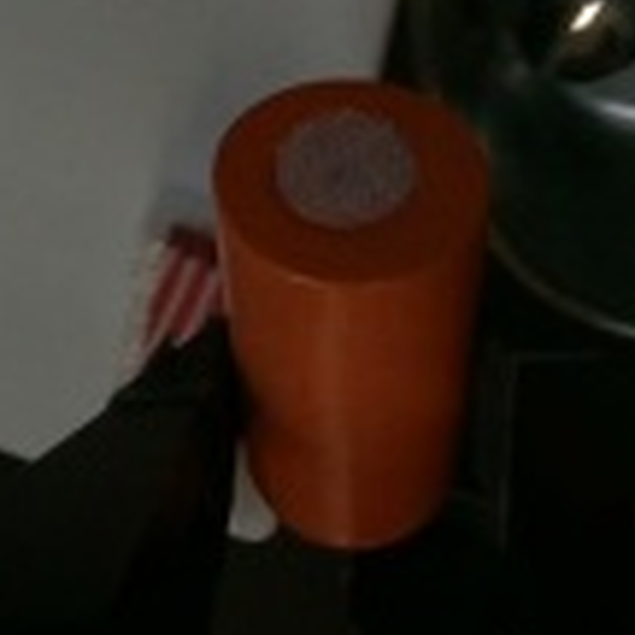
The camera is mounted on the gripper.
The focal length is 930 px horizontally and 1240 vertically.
Of the spot at (614, 302) and the spot at (620, 426), which is a longer way from the camera? Reply in plain English.
Answer:
Of the two, the spot at (614, 302) and the spot at (620, 426), the farther is the spot at (614, 302).
Of the spot at (185, 420) and the spot at (537, 97), which is a longer way from the camera? Reply in plain English.
Answer:
Of the two, the spot at (185, 420) and the spot at (537, 97), the farther is the spot at (537, 97).
Give me the depth of the spot at (49, 61). In cm, please. Reply in plain English.
Answer:
The camera is separated from the spot at (49, 61) by 23.1 centimetres.
I'd like the distance from the camera to the spot at (543, 102). In cm, please. Reply in plain English.
Answer:
The distance between the lens and the spot at (543, 102) is 20.9 centimetres.
If I drew a straight line from the spot at (543, 102) to the spot at (620, 426), how long would it be? In cm, please. Reply in plain English.
Answer:
The spot at (620, 426) lies at a distance from the spot at (543, 102) of about 11.9 centimetres.
Is the separation between the spot at (532, 214) and the camera under 30 centimetres?
Answer:
Yes
